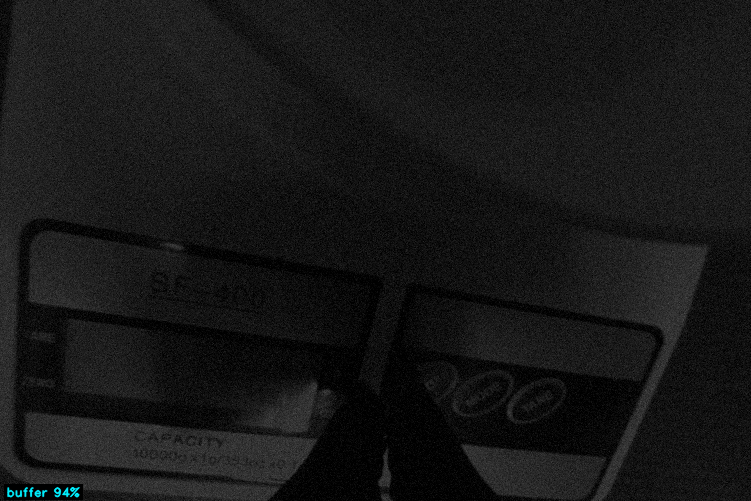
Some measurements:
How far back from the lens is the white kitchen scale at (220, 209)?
0.085 m
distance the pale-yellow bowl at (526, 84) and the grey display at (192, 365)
0.087 m
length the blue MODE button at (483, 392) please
0.015 m
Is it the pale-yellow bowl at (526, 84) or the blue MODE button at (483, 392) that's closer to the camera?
the pale-yellow bowl
